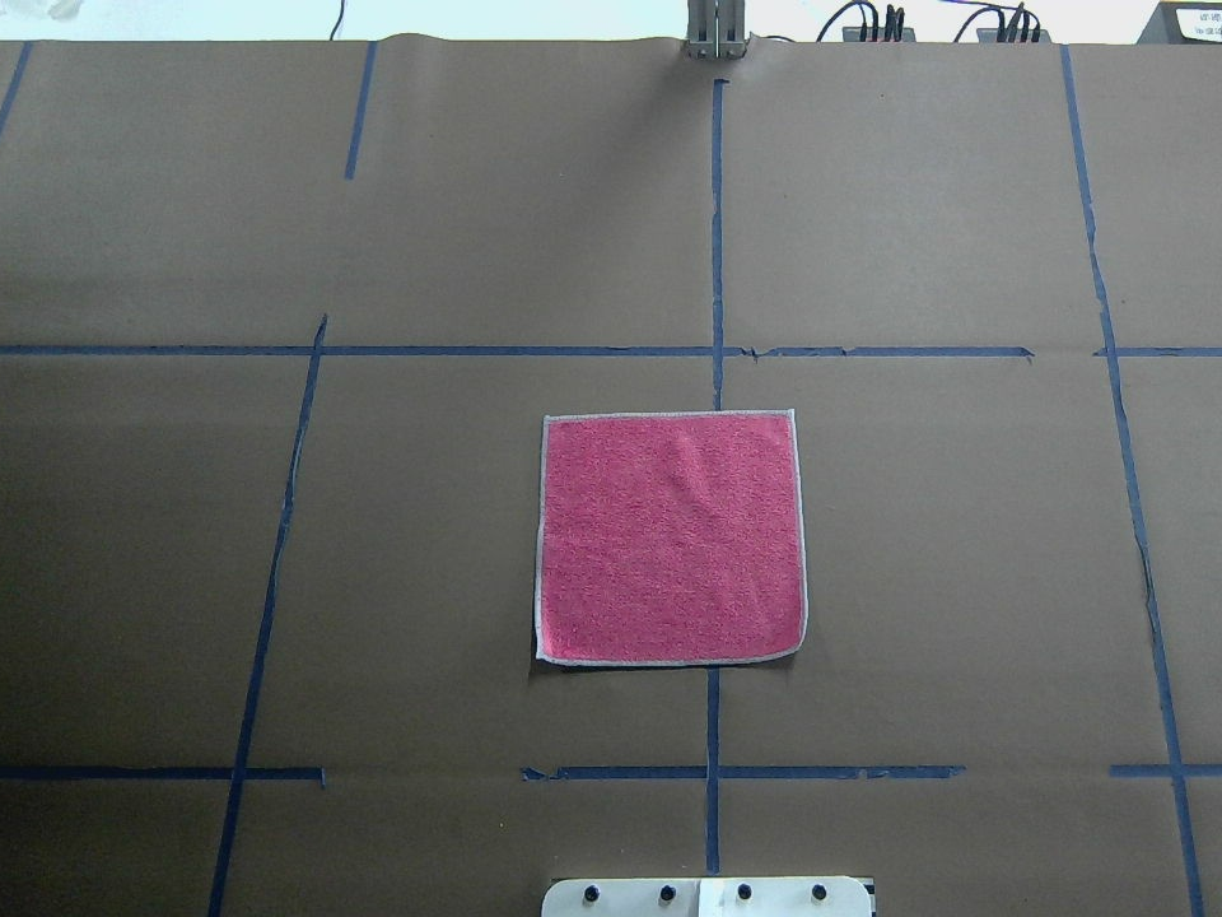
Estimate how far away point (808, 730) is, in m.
0.766
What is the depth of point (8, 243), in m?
0.932
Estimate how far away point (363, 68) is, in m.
1.021
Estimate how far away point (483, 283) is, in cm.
92.4
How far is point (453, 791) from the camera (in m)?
0.749
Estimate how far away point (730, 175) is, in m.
0.974
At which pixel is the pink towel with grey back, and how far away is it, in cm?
(663, 538), 82.5 cm
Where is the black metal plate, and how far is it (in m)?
(1172, 23), 1.105 m
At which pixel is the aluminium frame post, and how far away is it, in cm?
(716, 28), 99.2 cm
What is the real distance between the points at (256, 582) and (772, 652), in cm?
47.4
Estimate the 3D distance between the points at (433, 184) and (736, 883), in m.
0.760
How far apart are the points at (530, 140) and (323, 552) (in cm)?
49.2
